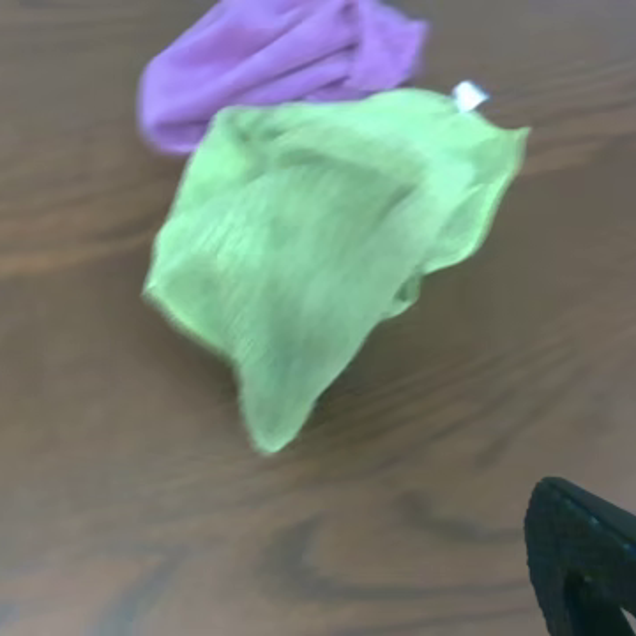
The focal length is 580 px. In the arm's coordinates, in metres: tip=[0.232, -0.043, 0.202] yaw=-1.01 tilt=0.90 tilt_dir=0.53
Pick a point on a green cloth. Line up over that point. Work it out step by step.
Green cloth: pixel (338, 196)
Where the gripper would land: (225, 578)
Offset right in the image: about 0.059 m
Offset up in the image: about 0.190 m
Image right, in the arm's axes = (cos(yaw), sin(yaw)) = (cos(-1.01), sin(-1.01)) = (0.532, -0.847)
Image up, in the arm's axes = (-sin(yaw), cos(yaw)) = (0.847, 0.532)
Move = offset right * image right + offset up * image up = 0.059 * (0.532, -0.847) + 0.190 * (0.847, 0.532) = (0.192, 0.051) m
Target = tip + move = (0.232, -0.043) + (0.192, 0.051) = (0.424, 0.008) m
Length of the move = sqrt(0.192^2 + 0.051^2) = 0.199 m
Lined up already (within 0.02 m)? 0.199 >= 0.02, so no
